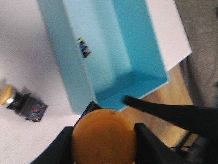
Q: Point (38, 118) or the yellow button at (104, 140), which one's closer?
A: point (38, 118)
B: the yellow button at (104, 140)
A: B
Q: Estimate the camera's range to point (134, 124).
A: 14.6 centimetres
B: 10.0 centimetres
A: B
Q: In this picture, how far from the camera is point (175, 28)?
A: 40.5 centimetres
B: 125.2 centimetres
C: 220.1 centimetres
D: 71.2 centimetres
A: D
